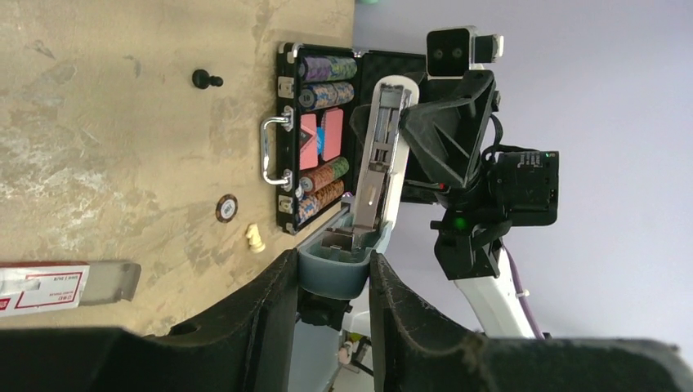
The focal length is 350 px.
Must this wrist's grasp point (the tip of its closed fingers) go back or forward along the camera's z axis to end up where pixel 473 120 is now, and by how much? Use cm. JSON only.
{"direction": "forward", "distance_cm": 12.2}

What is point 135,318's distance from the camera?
1.245 ft

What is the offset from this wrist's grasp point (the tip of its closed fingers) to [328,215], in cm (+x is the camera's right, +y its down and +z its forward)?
(-4.5, 1.2, 63.8)

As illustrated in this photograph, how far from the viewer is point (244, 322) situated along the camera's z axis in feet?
0.242

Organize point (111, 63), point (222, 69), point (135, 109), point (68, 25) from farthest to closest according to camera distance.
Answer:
point (222, 69) → point (135, 109) → point (111, 63) → point (68, 25)

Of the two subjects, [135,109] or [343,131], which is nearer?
[135,109]

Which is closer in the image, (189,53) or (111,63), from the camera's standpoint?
(111,63)

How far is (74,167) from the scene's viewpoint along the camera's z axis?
0.951 feet

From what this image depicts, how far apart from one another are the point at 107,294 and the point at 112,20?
250 mm

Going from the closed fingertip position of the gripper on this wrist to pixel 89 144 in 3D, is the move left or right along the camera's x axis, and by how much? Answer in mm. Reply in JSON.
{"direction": "left", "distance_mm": 216}

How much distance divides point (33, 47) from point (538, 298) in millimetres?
893

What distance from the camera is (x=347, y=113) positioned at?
2.278ft

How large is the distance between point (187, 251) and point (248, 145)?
6.29 inches

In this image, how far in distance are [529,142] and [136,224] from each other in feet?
2.155

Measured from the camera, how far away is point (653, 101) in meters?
0.579

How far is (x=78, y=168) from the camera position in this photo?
11.53 inches

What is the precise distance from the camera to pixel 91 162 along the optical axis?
11.88 inches

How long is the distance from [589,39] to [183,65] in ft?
2.050

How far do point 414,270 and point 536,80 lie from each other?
19.38 inches

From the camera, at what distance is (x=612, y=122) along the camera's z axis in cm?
60.9

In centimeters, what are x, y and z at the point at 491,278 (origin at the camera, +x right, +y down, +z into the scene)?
(15.9, 9.1, 39.9)

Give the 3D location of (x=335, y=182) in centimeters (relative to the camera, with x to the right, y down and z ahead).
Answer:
(-3.3, -3.3, 69.6)

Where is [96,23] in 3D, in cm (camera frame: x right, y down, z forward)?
(-20.7, -14.2, 28.0)

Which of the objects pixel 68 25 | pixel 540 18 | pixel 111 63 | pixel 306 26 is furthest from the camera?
pixel 540 18

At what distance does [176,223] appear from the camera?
1.318 ft

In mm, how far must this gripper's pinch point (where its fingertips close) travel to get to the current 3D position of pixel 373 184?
80

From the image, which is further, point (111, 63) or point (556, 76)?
point (556, 76)
